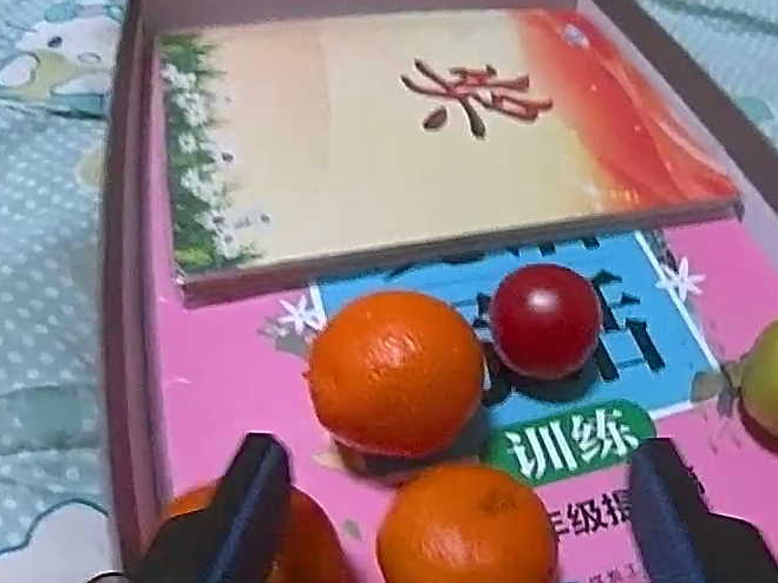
Who's closer to the camera, the red tomato or the orange? orange
Range to the shallow grey tray in centimetres? Just the number. 18
How far is it from the orange @ (470, 549) over to the shallow grey tray @ (124, 283) in centimetres? Just the number. 12
To grasp the red tomato, what opening width is needed in centimetres? Just the number. 3
